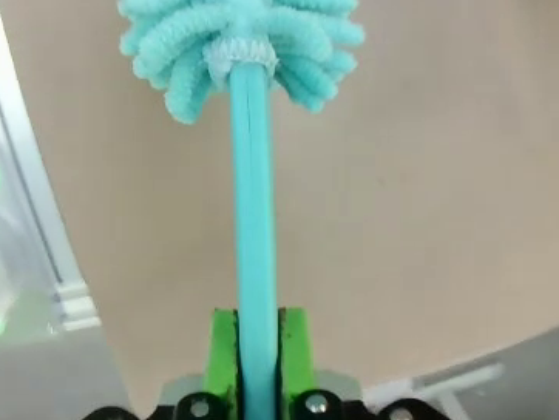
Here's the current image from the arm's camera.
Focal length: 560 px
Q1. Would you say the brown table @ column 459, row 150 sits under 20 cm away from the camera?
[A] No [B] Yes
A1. A

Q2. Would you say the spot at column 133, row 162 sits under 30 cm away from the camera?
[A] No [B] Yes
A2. A

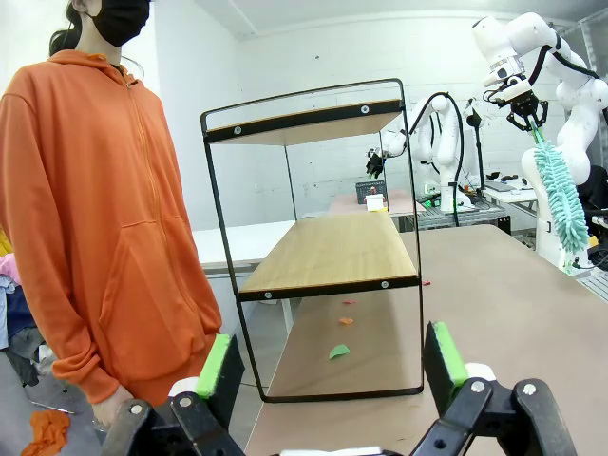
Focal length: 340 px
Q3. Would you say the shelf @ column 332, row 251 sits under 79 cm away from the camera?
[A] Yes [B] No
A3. A

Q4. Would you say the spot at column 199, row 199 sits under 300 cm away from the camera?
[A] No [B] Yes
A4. B

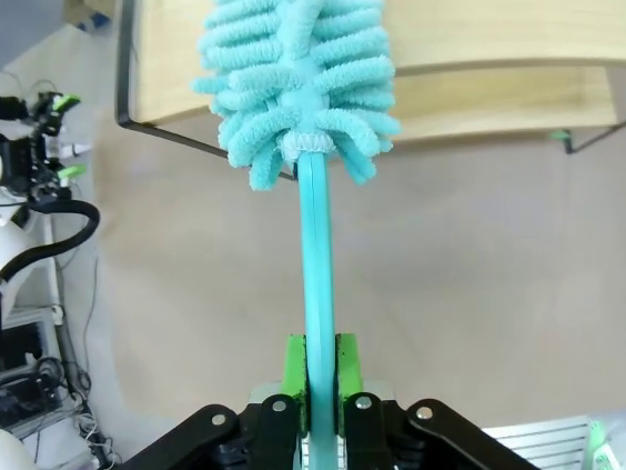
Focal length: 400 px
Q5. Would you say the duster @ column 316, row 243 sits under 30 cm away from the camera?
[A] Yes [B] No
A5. A

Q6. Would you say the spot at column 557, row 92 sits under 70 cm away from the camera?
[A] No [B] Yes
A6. B

